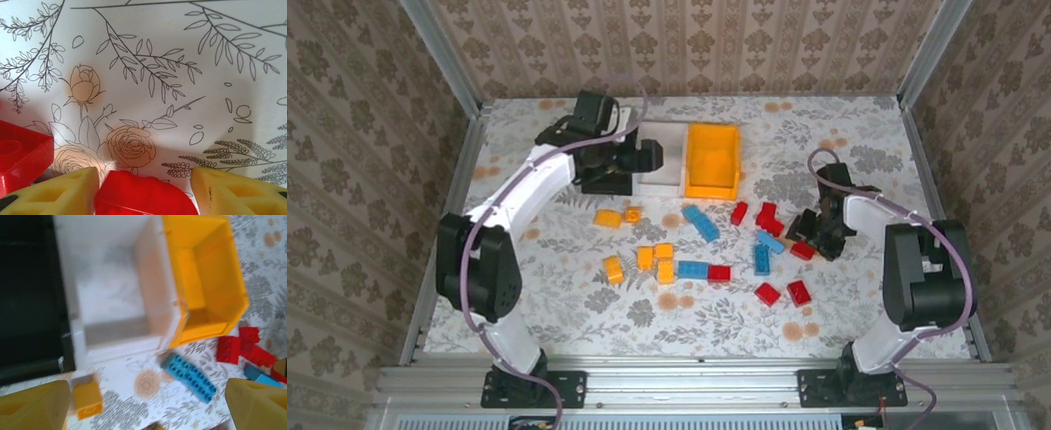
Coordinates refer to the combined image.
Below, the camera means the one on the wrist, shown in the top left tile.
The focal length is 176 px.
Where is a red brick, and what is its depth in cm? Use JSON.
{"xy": [143, 199], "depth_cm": 7.8}
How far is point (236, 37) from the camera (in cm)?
6.5
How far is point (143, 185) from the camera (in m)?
0.086
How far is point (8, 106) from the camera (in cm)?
10.0
